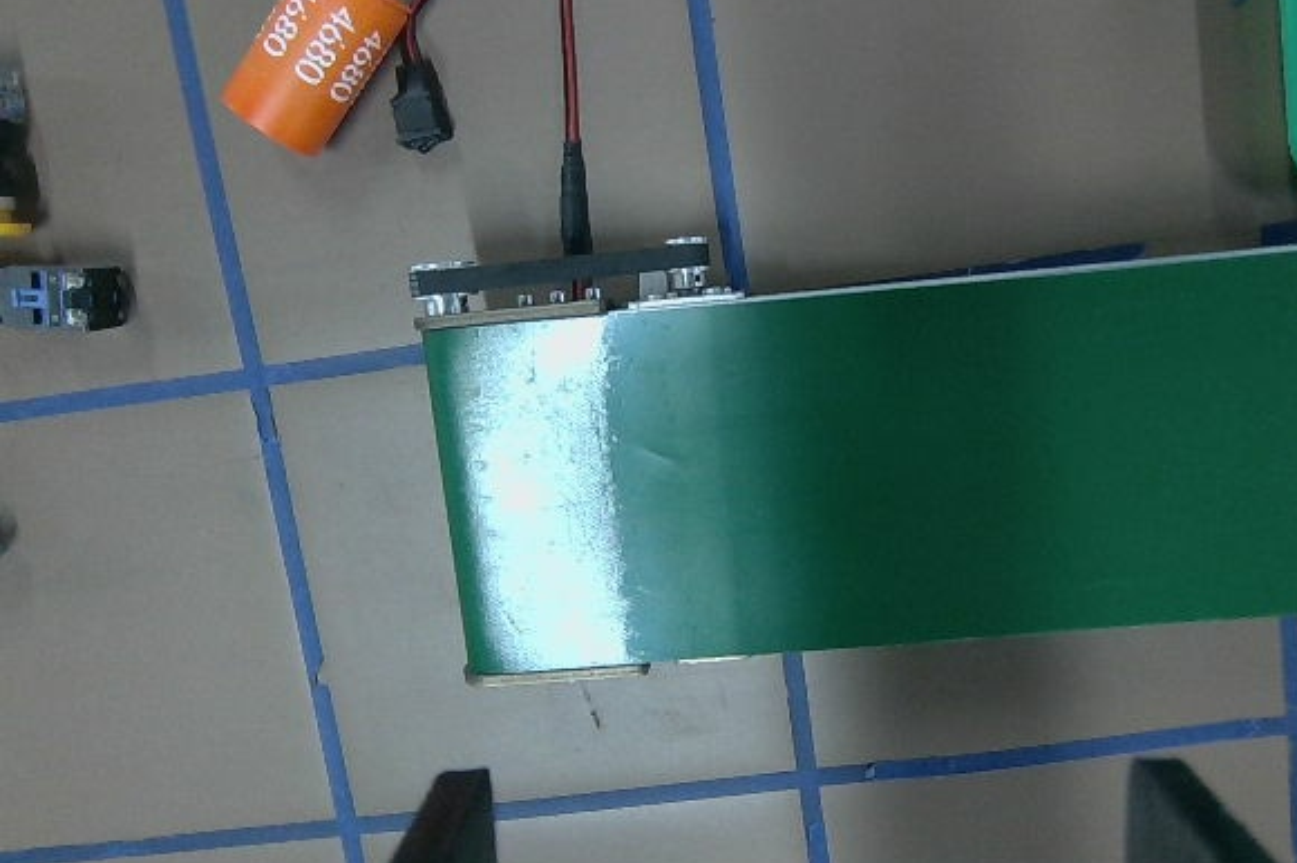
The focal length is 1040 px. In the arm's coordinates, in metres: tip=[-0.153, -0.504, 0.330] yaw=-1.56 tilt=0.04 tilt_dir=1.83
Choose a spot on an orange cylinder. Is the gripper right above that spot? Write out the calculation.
Orange cylinder: at (329, 30)
Going straight down, the gripper lands at: (784, 474)
Error right in the image ≈ -0.188 m
Error up in the image ≈ 0.188 m
Image right, in the arm's axes = (cos(yaw), sin(yaw)) = (cos(-1.56), sin(-1.56)) = (0.011, -1.000)
Image up, in the arm's axes = (-sin(yaw), cos(yaw)) = (1.000, 0.011)
Move = error right * image right + error up * image up = -0.188 * (0.011, -1.000) + 0.188 * (1.000, 0.011) = (0.186, 0.190) m
Goal = tip + move = (-0.153, -0.504) + (0.186, 0.190) = (0.033, -0.314) m
Length of the move = sqrt(0.186^2 + 0.190^2) = 0.266 m
Lined up (within 0.02 m)? 0.266 >= 0.02, so no
